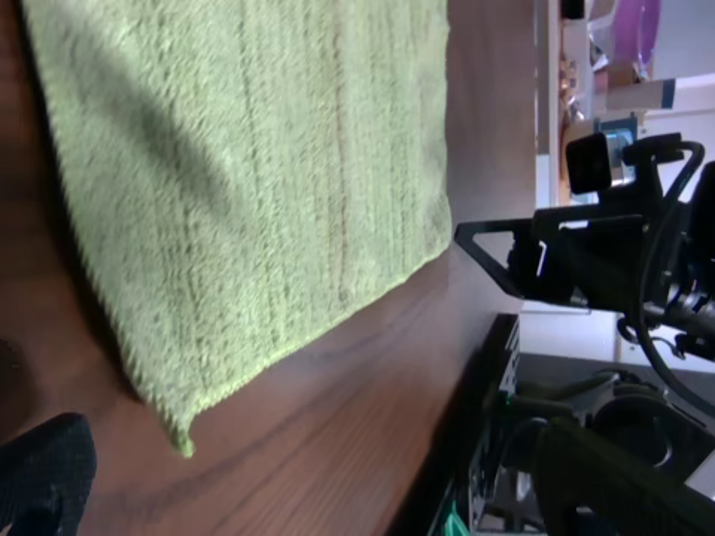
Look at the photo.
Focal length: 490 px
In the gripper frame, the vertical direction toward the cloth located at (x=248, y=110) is up.
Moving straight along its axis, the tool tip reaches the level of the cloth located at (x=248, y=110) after 91 mm.
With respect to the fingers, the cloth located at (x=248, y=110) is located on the left.
